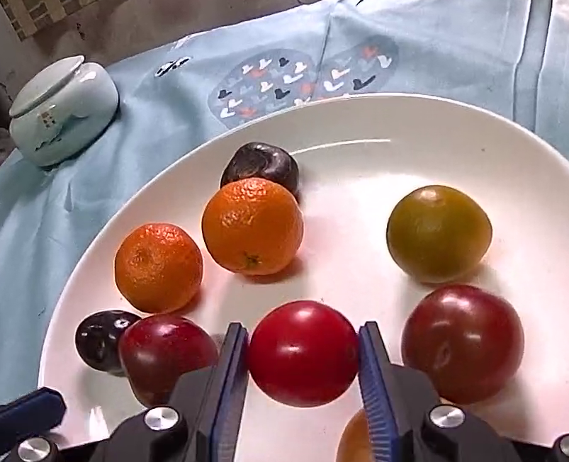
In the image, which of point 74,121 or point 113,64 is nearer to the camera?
point 74,121

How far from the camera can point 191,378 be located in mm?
98

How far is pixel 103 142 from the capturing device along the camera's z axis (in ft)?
1.349

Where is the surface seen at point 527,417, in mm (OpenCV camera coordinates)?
(80, 62, 119)

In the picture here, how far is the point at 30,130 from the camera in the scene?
0.404 meters

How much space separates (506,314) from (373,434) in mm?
59

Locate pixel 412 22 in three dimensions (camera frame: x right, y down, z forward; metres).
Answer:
(0.112, -0.186, 0.344)

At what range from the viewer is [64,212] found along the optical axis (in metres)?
0.347

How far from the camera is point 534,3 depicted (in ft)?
1.021

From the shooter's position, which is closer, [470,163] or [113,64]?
[470,163]

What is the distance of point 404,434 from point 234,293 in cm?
14.6

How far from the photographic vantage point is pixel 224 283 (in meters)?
0.219

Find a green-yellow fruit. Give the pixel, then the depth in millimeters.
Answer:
[439, 232], 154 millimeters

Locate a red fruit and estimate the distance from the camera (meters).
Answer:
(303, 352), 0.111 meters

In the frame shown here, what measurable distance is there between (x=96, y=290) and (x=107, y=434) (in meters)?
0.082

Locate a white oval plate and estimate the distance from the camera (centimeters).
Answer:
[558,187], 15.5 centimeters

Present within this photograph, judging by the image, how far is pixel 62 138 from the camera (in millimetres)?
414

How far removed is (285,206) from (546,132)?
15.2 centimetres

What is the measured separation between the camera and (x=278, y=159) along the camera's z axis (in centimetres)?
23.6

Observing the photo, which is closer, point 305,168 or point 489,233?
point 489,233
